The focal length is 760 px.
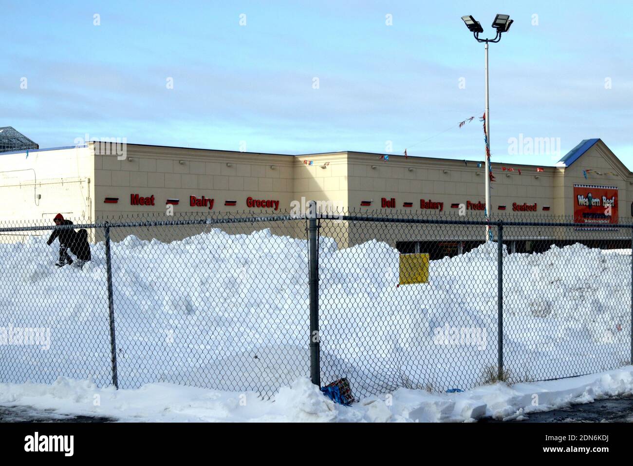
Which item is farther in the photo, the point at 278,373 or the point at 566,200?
the point at 566,200

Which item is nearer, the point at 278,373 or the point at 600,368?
the point at 278,373

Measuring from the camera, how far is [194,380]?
28.3 feet

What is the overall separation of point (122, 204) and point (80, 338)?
21.7m

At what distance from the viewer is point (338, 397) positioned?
7.43 meters

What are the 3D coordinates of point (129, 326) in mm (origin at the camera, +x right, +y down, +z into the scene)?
(-2972, 1492, 12062)

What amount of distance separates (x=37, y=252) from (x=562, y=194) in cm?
3698

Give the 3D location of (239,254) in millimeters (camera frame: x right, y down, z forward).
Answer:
(-1731, 486, 17000)

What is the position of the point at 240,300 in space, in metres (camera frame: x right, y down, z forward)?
(-1.40, 1.26, 14.04)

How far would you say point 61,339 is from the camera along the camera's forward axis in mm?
11055

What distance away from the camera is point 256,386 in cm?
821

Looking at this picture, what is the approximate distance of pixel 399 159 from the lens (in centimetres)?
3903

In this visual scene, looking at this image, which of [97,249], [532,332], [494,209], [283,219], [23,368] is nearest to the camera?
[283,219]

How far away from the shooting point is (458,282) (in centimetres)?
1527

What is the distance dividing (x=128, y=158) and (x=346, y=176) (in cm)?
1051

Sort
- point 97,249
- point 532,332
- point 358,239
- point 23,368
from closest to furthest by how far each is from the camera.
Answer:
point 23,368
point 532,332
point 97,249
point 358,239

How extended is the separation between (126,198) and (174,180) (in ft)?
8.60

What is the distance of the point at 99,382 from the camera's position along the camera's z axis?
910 cm

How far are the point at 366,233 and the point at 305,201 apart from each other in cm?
422

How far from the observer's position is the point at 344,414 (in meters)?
7.03

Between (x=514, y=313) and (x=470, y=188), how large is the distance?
29229mm

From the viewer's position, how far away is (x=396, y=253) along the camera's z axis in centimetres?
1814

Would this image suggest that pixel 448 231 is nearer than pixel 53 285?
No
